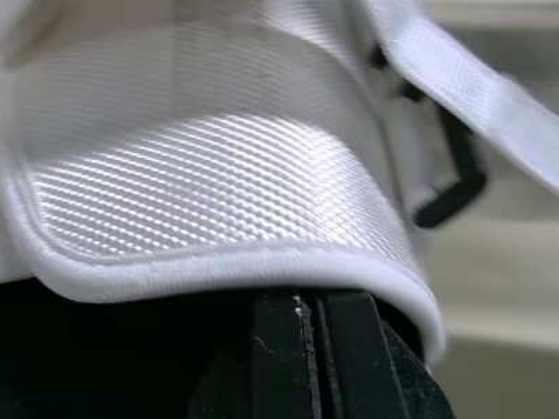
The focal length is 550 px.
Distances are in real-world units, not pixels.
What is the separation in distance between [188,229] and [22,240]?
0.093 ft

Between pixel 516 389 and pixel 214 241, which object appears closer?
pixel 214 241

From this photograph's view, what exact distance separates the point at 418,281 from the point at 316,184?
2.2 centimetres

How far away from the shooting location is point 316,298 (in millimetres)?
72

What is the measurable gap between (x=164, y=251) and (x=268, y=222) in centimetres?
1.5

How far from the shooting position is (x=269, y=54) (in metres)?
0.097

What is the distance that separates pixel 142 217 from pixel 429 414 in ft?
0.155

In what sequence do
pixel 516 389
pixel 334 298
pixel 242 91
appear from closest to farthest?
pixel 334 298 → pixel 242 91 → pixel 516 389

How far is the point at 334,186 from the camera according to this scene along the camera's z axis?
0.085 meters

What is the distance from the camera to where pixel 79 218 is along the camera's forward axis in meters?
0.083

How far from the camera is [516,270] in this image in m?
0.144

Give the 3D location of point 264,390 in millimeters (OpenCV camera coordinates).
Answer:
(-2, 20, 60)

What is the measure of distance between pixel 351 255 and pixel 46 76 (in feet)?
0.219

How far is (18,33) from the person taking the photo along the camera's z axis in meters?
0.104

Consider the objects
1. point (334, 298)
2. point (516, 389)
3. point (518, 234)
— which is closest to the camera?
point (334, 298)

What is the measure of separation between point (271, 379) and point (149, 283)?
23 mm

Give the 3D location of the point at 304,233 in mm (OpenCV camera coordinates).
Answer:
(3, 3, 76)

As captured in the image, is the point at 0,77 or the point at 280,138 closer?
the point at 280,138

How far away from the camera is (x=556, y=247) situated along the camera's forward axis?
5.92 inches

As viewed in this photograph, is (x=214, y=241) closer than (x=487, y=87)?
Yes

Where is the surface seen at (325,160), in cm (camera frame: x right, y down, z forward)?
(0.7, -0.8, 8.8)

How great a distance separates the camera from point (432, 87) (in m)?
0.095

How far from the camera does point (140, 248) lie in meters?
0.077
